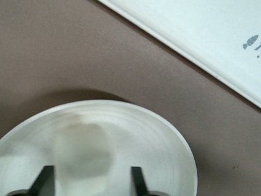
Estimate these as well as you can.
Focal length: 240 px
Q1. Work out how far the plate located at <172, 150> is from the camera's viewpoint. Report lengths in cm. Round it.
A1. around 22 cm

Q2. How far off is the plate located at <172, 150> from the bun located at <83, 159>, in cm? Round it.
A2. around 8 cm

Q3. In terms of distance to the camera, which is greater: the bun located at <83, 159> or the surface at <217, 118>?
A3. the surface at <217, 118>

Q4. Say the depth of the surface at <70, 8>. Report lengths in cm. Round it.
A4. around 17 cm

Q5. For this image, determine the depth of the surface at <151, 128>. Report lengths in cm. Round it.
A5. around 21 cm

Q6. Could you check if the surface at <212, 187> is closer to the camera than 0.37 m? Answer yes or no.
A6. yes

